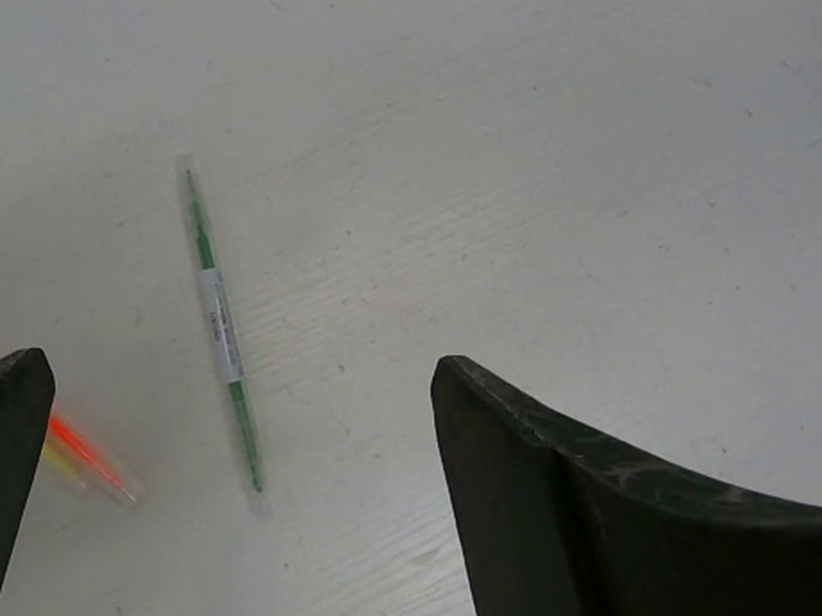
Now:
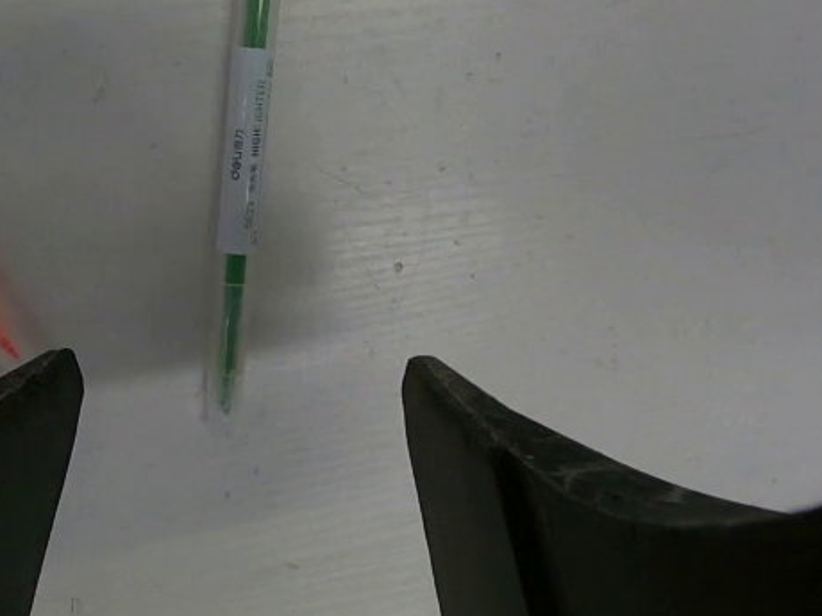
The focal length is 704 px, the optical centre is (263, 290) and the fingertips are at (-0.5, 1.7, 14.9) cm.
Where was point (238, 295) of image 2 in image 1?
[244, 407]
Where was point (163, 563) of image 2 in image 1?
out of view
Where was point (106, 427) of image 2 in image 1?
[187, 530]
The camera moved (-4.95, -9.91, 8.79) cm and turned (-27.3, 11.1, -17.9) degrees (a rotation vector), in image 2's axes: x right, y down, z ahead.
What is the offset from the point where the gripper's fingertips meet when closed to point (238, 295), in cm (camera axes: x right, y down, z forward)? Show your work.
In image 1: (244, 407)
Lens distortion: small
With the camera's turn undone = (244, 407) rotated by (27.3, -11.1, 17.9) degrees = (119, 31)
Disparity in y = 31 - 295 = -264 px
Pixels from centre = 31 - 290 = -259 px
Depth = (focal length * move down - pixels from centre * move ahead) / disparity = (704 * (-9.91) - (-259) * 8.79) / (-264) = (-6976.64 - (-2276.61)) / (-264) = -4700.03 / (-264) = 17.8 cm
Right of the camera = (x - centre x) * depth / focal length = (238 - 263) * 17.8 / 704 = -0.6 cm
Down from the camera = (y - centre y) * depth / focal length = (295 - 290) * 17.8 / 704 = 0.1 cm
Offset = (right, down, depth) - fingertips = (-0.6, 0.1, 17.8) - (-0.5, 1.7, 14.9) = (-0.1, -1.6, 2.9) cm
Is that point where the fingertips would close? no
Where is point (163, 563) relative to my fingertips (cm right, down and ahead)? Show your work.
In image 1: out of view, so can't triangulate
Depth by eye ≈ 20.9 cm
Right of the camera = (x - centre x) * depth / focal length = (163 - 263) * 20.9 / 704 = -3.0 cm
Down from the camera = (y - centre y) * depth / focal length = (563 - 290) * 20.9 / 704 = 8.1 cm
Offset = (right, down, depth) - fingertips = (-3.0, 8.1, 20.9) - (-0.5, 1.7, 14.9) = (-2.5, 6.4, 6.0) cm
Is that point where the fingertips would close? no
